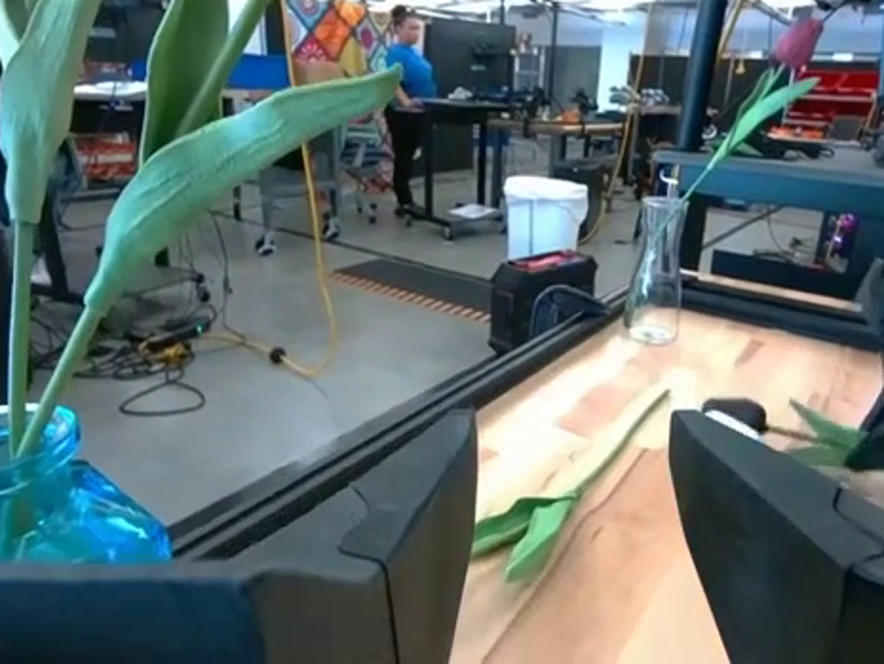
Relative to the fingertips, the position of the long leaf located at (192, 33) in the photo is higher.
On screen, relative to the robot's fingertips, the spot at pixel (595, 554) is lower.
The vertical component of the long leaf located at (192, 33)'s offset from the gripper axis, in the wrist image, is 7.3 cm up.
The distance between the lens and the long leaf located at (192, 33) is 15.7 cm.
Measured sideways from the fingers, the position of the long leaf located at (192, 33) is 9.5 cm left.
